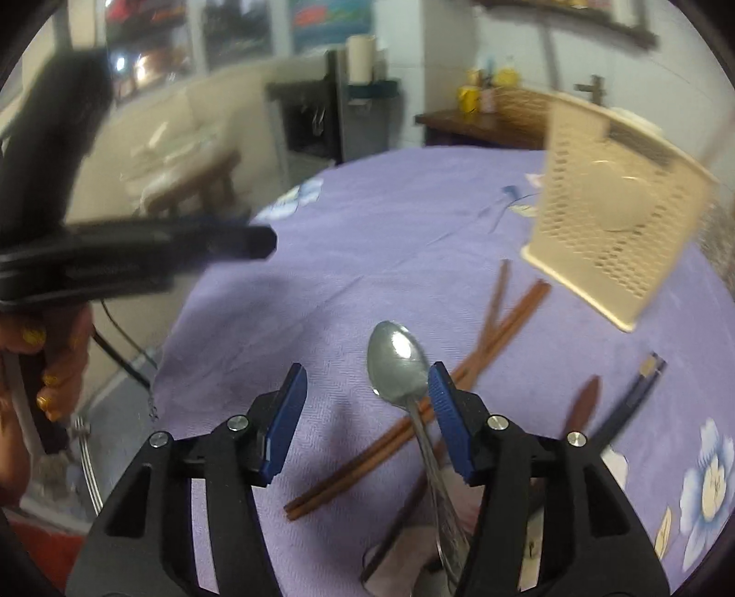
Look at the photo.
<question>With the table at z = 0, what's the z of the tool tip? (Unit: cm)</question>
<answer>I'd estimate 3.3 cm.</answer>
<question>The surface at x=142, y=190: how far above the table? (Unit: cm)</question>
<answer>It's 2.6 cm up.</answer>
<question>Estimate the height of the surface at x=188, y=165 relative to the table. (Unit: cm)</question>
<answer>Its height is 3.0 cm.</answer>
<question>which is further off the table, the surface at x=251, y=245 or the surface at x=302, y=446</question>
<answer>The surface at x=251, y=245 is higher.</answer>
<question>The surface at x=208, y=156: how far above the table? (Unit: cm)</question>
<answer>It's 2.6 cm up.</answer>
